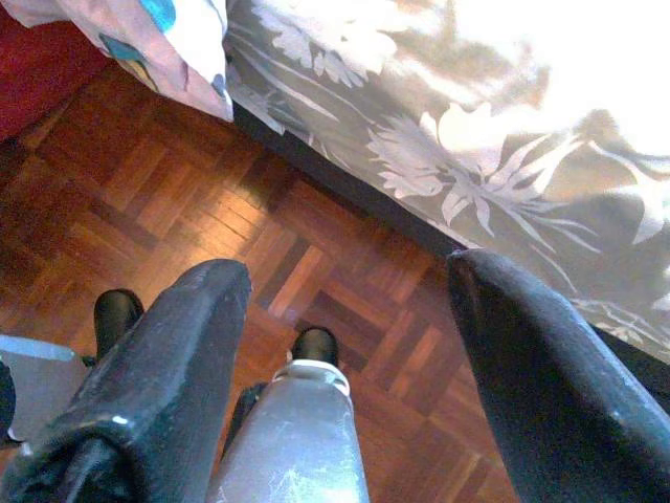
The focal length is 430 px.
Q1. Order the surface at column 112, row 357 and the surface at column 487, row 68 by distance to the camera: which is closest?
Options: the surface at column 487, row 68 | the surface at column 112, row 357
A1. the surface at column 112, row 357

